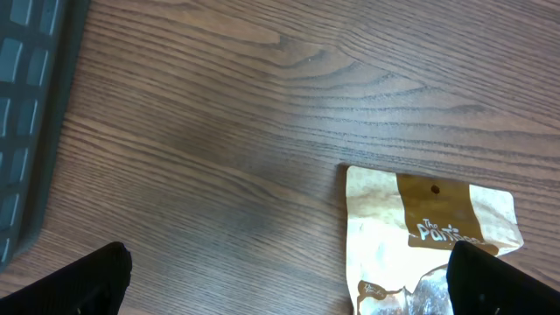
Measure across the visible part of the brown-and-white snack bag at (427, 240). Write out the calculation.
Actual size ≈ 15.1 cm
Edges: (346, 240), (521, 240)
Size in pixels = 521 - 346 = 175 px
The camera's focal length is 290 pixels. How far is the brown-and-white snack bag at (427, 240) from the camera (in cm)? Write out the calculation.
Distance = focal length × actual size / size in pixels = 290 × 15.1 / 175 = 25.0 cm
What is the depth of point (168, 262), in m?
0.27
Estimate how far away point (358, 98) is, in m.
0.25
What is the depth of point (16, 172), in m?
0.20
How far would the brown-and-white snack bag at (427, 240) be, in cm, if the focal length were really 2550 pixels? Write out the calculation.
Distance = focal length × actual size / size in pixels = 2550 × 15.1 / 175 = 220.0 cm
